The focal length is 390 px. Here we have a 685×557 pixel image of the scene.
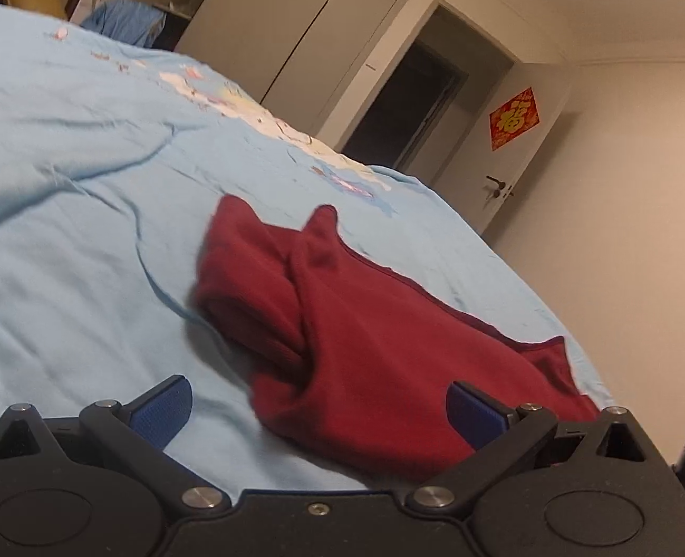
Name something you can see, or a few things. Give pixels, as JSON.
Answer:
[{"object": "dark red knit garment", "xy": [367, 347]}]

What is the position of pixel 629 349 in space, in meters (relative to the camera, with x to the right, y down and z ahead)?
(1.273, 0.300, 1.384)

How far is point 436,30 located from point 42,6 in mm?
3389

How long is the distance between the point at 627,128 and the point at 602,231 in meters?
0.747

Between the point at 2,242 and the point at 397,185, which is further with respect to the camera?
the point at 397,185

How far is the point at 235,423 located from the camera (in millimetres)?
144

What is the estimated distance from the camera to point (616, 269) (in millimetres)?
1632

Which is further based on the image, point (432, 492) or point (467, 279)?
point (467, 279)

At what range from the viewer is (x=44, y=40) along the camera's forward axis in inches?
21.00

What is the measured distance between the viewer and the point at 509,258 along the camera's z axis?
246.7 cm

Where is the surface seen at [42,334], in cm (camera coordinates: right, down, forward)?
(-10.6, 1.9, 11.0)

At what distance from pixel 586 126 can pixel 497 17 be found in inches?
45.20

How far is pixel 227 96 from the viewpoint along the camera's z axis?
53.58 inches

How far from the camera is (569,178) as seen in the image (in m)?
2.215

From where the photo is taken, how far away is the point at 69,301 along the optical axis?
0.429ft

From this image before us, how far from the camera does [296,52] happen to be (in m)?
2.519

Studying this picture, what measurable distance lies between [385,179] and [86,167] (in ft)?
4.641

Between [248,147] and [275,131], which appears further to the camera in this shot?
[275,131]
